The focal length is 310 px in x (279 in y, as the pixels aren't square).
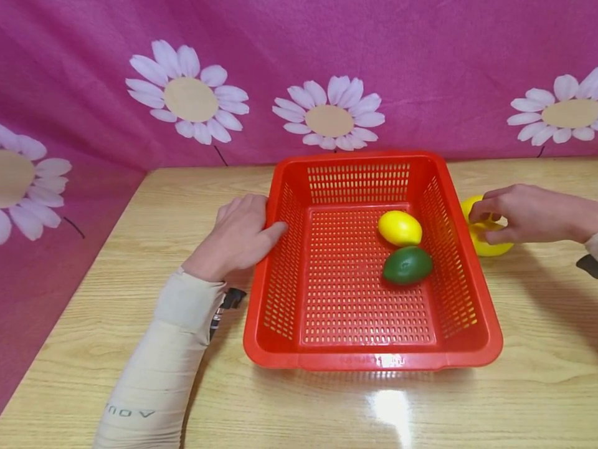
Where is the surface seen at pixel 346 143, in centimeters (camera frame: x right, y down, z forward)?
(8.6, -16.6, 56.6)

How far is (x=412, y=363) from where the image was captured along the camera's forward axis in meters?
0.297

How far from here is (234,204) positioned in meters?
0.451

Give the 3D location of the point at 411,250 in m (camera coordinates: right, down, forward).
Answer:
(0.160, 0.040, 0.430)

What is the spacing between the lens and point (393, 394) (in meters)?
0.370

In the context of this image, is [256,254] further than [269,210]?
No

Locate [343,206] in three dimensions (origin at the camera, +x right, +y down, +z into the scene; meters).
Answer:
(0.082, -0.037, 0.565)

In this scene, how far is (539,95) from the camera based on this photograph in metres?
0.448

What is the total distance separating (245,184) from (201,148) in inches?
4.30

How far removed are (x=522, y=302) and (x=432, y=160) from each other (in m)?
0.261

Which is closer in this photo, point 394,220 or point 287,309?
point 287,309

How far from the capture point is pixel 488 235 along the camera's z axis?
15.32 inches

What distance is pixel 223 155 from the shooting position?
64.5 centimetres

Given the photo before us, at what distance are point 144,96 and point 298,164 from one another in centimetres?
26.3

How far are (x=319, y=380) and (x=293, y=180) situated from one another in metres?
0.317

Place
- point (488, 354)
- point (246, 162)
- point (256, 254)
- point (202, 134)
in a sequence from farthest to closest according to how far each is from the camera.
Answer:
point (246, 162) → point (202, 134) → point (256, 254) → point (488, 354)

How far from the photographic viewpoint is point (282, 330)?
1.305 ft

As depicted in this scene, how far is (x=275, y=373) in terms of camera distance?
0.407 meters

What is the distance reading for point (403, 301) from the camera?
436 mm

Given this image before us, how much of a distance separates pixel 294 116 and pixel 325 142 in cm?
8.5

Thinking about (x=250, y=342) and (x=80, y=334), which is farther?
(x=80, y=334)

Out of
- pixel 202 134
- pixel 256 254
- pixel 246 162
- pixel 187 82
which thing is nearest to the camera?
pixel 256 254

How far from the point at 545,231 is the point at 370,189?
28.4 cm
